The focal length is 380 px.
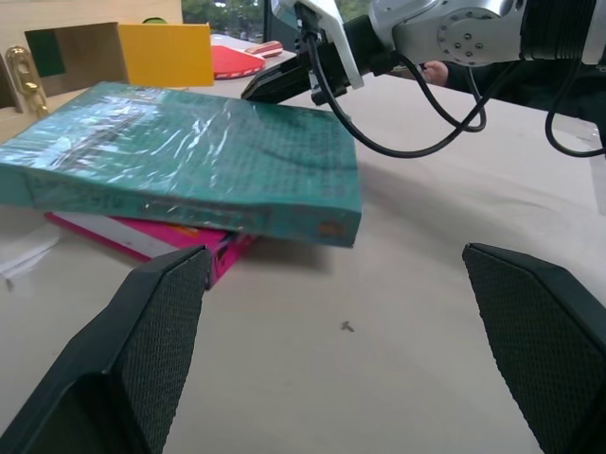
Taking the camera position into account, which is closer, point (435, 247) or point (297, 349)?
point (297, 349)

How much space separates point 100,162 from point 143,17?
0.287 m

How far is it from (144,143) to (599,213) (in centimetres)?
40.0

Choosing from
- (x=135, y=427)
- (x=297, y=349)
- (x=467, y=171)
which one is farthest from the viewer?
(x=467, y=171)

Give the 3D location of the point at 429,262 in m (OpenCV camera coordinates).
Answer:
(0.092, 0.025, 0.272)

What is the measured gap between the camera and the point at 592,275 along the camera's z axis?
0.900ft

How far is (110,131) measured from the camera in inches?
10.72

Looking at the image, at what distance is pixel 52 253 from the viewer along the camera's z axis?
25.5 cm

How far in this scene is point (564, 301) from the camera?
2.61 inches

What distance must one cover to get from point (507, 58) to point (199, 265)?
291mm

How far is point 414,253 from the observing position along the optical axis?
27.8 cm

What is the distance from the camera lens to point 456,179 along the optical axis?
374 mm

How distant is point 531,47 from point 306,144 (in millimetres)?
175

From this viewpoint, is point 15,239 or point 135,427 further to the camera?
point 15,239

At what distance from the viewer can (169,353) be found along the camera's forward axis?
0.244ft

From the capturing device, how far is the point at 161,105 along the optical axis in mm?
324

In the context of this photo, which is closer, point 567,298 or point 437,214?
point 567,298

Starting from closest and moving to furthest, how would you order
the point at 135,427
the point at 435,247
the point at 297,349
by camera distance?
the point at 135,427 → the point at 297,349 → the point at 435,247

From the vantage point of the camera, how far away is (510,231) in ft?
1.026

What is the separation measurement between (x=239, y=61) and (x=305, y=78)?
0.334 m

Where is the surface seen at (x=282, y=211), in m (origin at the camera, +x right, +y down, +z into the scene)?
(-0.012, -0.010, 0.229)

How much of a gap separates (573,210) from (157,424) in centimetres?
39.7

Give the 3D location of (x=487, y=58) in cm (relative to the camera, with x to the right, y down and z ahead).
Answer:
(14.1, -13.1, 28.3)
